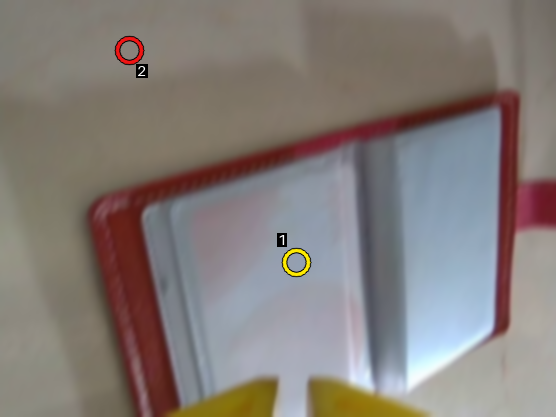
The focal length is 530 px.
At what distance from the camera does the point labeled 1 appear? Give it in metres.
Roughly 0.154 metres

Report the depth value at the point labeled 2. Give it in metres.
Roughly 0.123 metres

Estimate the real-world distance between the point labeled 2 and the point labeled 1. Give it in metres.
Roughly 0.073 metres

